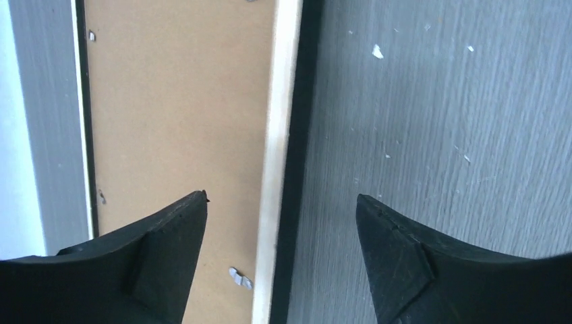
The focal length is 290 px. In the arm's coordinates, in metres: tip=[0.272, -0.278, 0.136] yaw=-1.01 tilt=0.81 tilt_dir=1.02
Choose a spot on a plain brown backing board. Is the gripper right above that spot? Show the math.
Plain brown backing board: pixel (179, 52)
Going straight down, the gripper lands at: (338, 164)
Error right in the picture ≈ -0.166 m
Error up in the picture ≈ 0.106 m
Picture right, in the arm's axes = (cos(yaw), sin(yaw)) = (cos(-1.01), sin(-1.01)) = (0.532, -0.847)
Picture up, in the arm's axes = (-sin(yaw), cos(yaw)) = (0.847, 0.532)
Move = error right · picture right + error up · picture up = -0.166 · (0.532, -0.847) + 0.106 · (0.847, 0.532) = (0.001, 0.197) m
New position = tip + move = (0.272, -0.278) + (0.001, 0.197) = (0.273, -0.081) m
Distance to move = √(0.001² + 0.197²) = 0.197 m
Lined up (within 0.02 m)? 0.197 ≥ 0.02, so no
